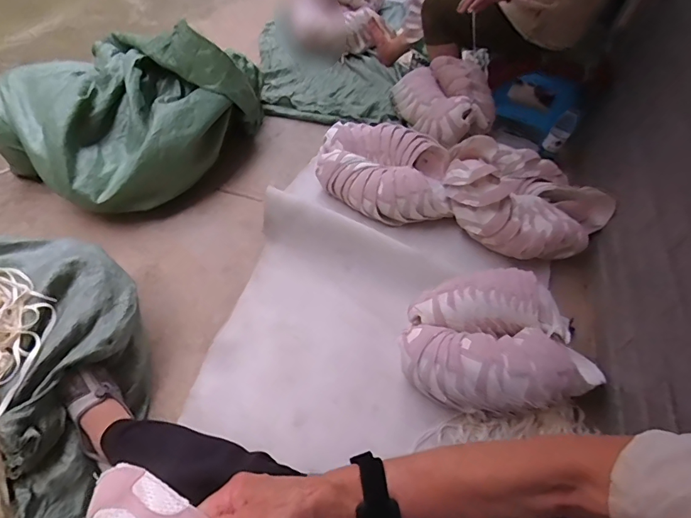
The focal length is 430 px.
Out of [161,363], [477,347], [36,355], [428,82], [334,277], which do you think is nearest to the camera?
[36,355]

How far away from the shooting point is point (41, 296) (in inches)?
28.72

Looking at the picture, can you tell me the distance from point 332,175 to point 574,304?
756 mm

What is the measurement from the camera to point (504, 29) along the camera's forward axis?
1.397 metres

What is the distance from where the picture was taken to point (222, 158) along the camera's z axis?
1345 mm

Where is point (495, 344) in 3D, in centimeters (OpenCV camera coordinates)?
(28.8, 16.4, 83.1)

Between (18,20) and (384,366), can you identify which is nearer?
(384,366)

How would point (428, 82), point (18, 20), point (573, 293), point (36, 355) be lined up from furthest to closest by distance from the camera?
point (18, 20), point (428, 82), point (573, 293), point (36, 355)

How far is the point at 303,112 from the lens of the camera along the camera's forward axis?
5.400 ft

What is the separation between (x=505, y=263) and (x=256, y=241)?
26.93 inches

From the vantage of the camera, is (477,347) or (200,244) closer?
(477,347)

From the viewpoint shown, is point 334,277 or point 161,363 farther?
point 334,277

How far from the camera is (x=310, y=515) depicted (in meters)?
0.344

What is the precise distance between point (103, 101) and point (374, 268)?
83.3 centimetres

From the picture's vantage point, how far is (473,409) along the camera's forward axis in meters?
0.839

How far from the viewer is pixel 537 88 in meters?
1.893

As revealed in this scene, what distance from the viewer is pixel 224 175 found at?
1.310 meters

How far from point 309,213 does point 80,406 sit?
628mm

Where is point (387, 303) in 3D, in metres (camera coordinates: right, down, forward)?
(0.099, 0.105, 1.023)

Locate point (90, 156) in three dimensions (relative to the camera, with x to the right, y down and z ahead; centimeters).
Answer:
(-64.6, -26.0, 109.3)

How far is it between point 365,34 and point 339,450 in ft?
5.913

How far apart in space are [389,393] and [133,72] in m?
1.068

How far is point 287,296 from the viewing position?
1.006 m
